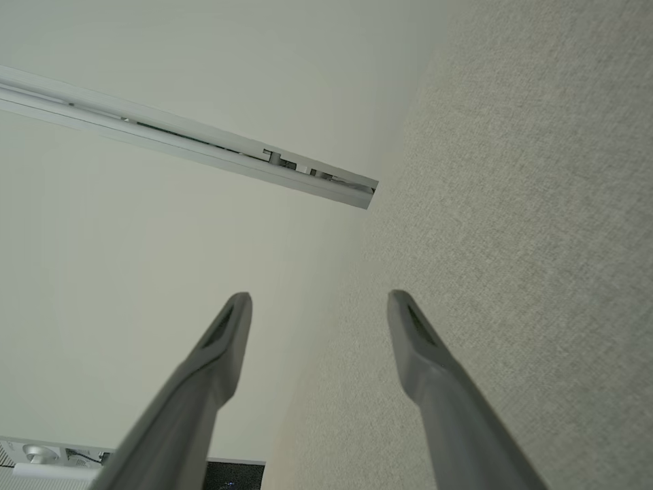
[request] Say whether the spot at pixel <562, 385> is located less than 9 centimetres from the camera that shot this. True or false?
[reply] false
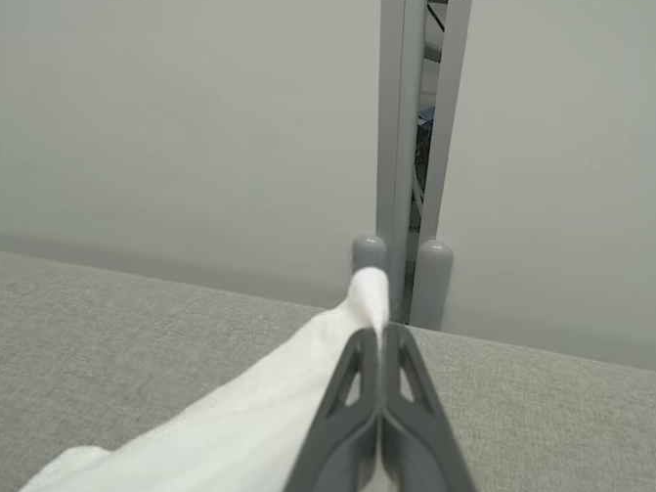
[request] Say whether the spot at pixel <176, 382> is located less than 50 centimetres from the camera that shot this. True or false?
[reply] true
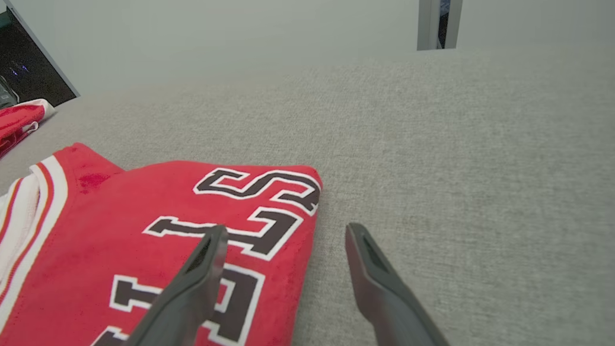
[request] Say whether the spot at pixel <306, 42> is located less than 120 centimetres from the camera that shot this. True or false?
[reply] true
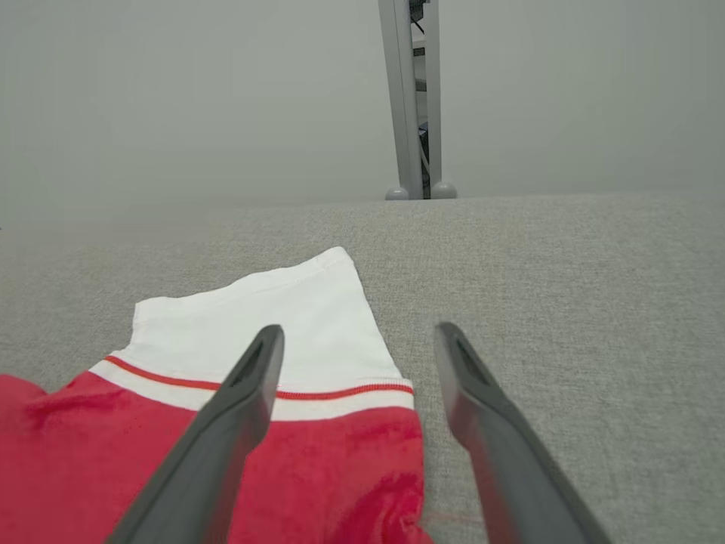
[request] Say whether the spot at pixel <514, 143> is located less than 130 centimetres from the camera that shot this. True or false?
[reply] true
